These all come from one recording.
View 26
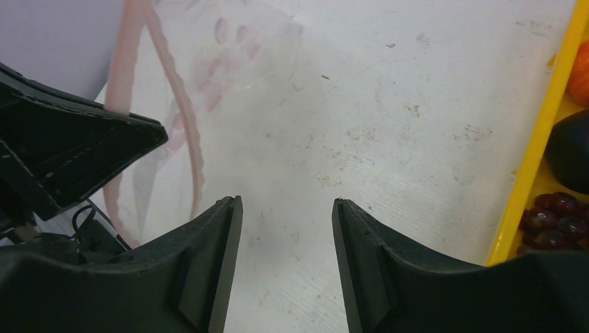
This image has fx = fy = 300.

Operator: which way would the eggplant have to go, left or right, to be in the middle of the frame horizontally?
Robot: Left.
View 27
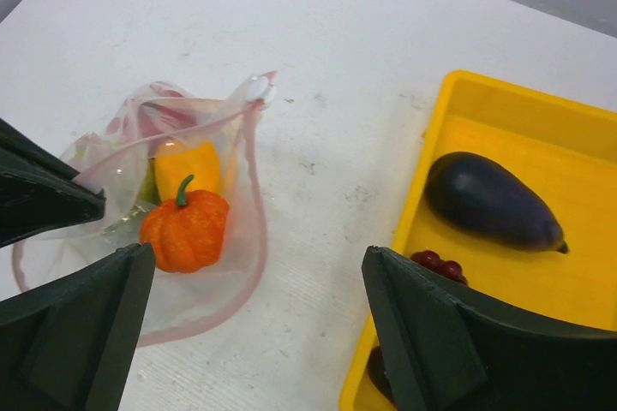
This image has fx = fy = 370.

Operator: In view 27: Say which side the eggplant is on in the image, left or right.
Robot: Right.
